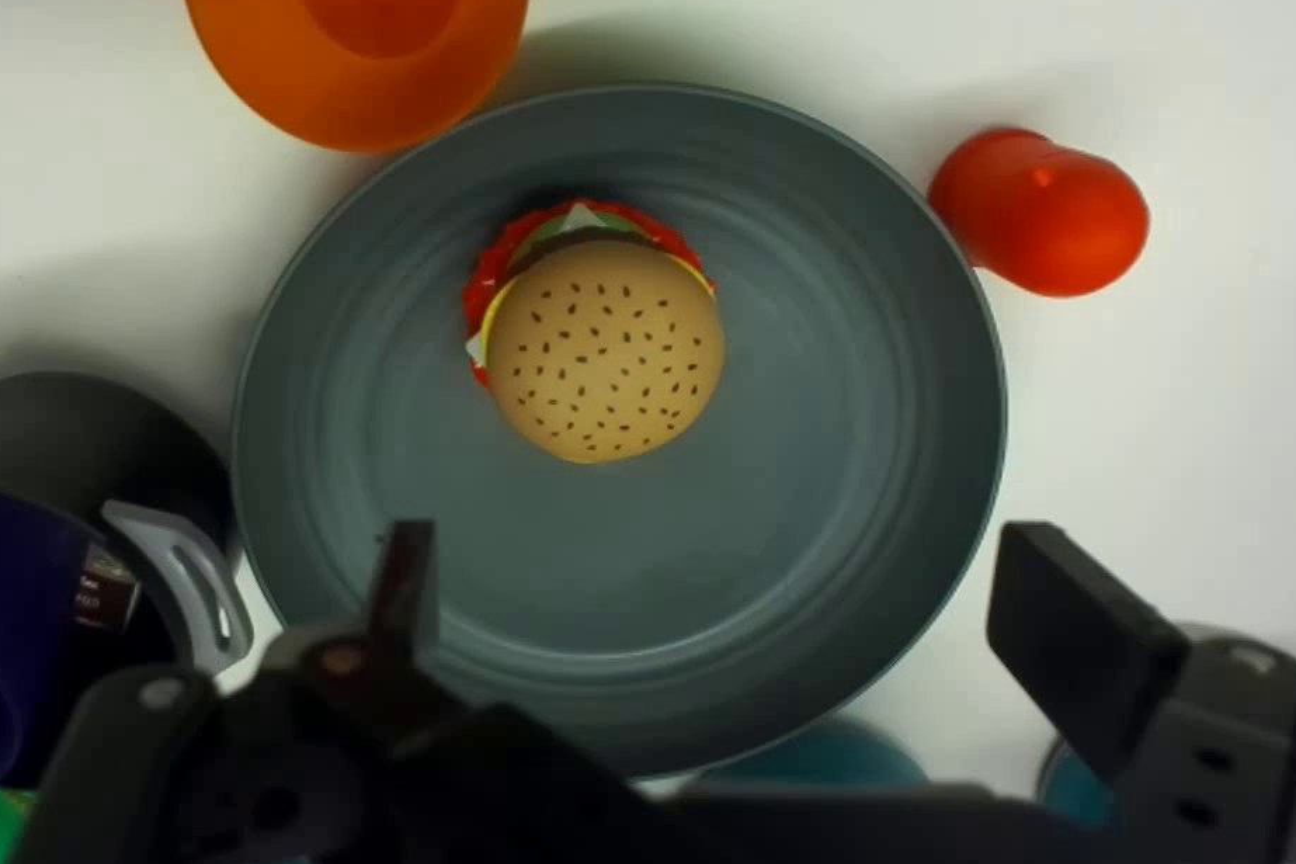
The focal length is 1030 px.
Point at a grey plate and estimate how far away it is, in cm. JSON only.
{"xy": [802, 520], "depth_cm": 38.0}
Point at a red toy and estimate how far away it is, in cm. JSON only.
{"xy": [1042, 210], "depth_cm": 28.6}
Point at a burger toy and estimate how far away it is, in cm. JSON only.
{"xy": [605, 353], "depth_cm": 28.0}
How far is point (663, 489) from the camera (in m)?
0.376
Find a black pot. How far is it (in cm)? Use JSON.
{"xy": [56, 450], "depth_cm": 29.1}
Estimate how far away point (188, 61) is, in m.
0.312
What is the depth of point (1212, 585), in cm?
40.9
